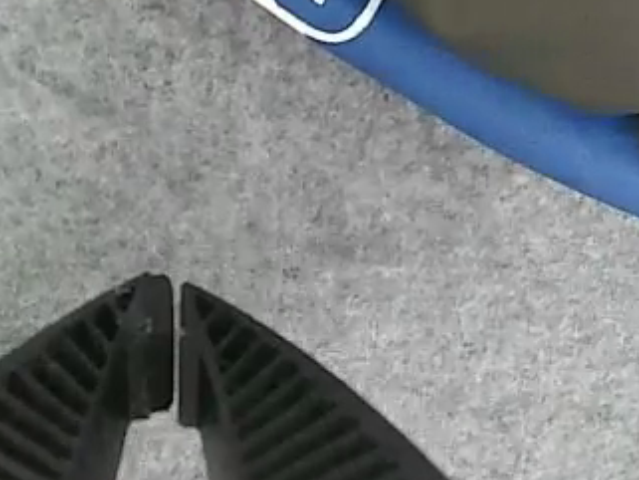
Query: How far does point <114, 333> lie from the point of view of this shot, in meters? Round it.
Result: 0.12
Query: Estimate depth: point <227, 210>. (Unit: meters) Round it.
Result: 0.24
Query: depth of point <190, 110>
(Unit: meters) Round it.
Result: 0.23
